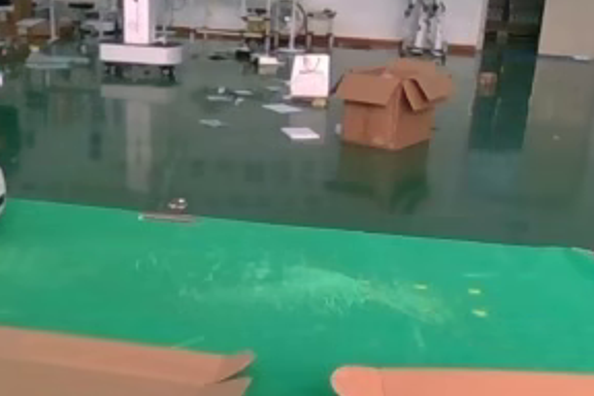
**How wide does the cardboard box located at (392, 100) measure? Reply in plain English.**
The cardboard box located at (392, 100) has a width of 0.53 meters.

